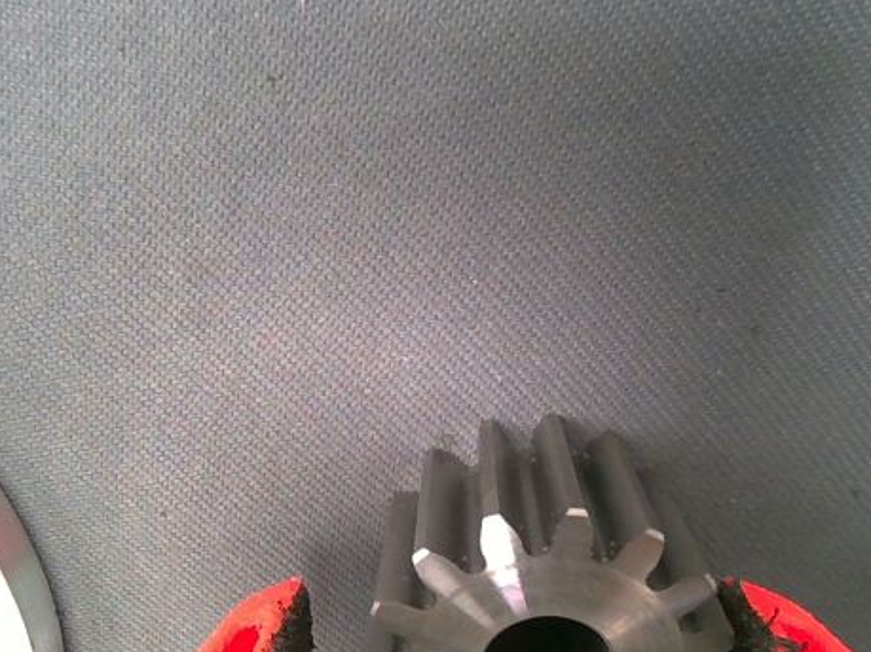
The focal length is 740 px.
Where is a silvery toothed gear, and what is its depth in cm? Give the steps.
Pixel: (539, 632)
Endpoints: (379, 576), (731, 642)
Apparent span = √((731 − 379)² + (642 − 576)²) = 358 px
Real span ≈ 4.0 cm
Depth = focal length × real span / apparent span = 740 × 4.0 / 358 = 8.3 cm
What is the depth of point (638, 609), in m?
0.078
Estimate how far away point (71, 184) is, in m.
0.082
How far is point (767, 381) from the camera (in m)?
0.092
